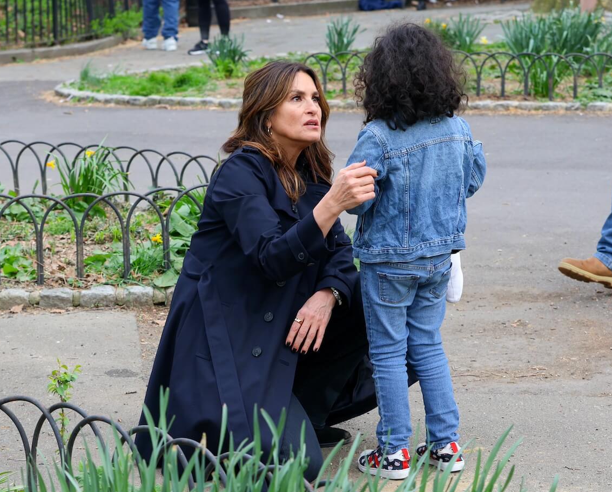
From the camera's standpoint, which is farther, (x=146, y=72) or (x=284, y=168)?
(x=146, y=72)

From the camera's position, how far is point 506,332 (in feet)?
28.2

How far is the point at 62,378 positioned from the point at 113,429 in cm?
195

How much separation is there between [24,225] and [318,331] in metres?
5.67

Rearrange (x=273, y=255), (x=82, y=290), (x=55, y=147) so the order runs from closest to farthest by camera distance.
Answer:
1. (x=273, y=255)
2. (x=82, y=290)
3. (x=55, y=147)

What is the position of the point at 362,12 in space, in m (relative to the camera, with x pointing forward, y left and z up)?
(36.52, -1.22, 5.05)

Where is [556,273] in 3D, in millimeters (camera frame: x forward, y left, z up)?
(10135, -1507, -166)

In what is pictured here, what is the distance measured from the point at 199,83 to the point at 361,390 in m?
14.9

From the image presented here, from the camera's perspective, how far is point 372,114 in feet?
18.5

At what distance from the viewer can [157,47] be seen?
28238 mm

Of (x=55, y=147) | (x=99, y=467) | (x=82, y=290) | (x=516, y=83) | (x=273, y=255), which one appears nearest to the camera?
(x=99, y=467)

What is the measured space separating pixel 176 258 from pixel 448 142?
14.4ft

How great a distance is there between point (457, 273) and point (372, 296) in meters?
0.45

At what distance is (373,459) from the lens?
602 centimetres

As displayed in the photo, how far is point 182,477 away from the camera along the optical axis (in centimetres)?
368

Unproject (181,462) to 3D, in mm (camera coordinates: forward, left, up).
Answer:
(4505, 332, -577)

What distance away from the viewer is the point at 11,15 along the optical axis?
28.9 meters

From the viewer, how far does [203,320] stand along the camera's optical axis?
229 inches

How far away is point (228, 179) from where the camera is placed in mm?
5829

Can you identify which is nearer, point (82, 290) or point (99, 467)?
point (99, 467)

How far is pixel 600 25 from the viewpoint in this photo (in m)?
20.4

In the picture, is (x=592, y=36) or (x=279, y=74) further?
(x=592, y=36)

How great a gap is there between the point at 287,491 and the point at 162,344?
7.97 ft
